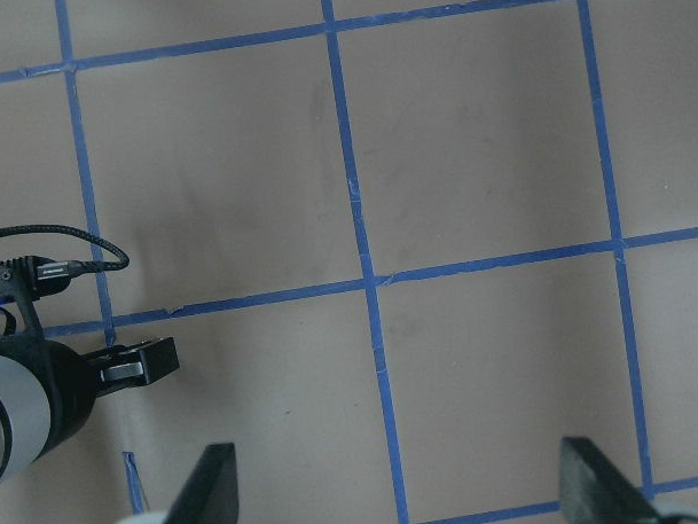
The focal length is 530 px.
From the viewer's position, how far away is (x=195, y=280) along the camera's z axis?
0.50 metres

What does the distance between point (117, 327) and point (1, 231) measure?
13.6 centimetres

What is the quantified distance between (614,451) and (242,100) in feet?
1.59

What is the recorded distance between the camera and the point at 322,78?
0.49m

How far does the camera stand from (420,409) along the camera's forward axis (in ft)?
1.65

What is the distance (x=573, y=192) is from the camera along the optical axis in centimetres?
49.8

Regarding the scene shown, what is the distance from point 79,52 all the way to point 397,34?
29.2 centimetres

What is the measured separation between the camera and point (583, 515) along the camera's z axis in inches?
5.08

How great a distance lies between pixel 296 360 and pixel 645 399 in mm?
335

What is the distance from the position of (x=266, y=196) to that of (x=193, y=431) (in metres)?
0.23

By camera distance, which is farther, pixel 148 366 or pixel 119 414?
pixel 119 414

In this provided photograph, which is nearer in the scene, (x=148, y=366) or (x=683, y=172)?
(x=148, y=366)

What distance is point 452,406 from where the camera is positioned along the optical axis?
50.4cm

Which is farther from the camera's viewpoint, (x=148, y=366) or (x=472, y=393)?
(x=472, y=393)

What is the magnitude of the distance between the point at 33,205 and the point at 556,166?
1.598 ft

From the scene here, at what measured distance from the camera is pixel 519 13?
492mm

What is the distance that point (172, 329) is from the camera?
500 mm

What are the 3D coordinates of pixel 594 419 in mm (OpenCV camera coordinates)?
(234, 150, 505)

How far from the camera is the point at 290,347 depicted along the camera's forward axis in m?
0.50

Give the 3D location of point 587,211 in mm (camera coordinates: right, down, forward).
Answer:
(224, -47, 499)

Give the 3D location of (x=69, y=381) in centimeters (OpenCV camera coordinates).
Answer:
(-18.6, 7.9, 35.6)
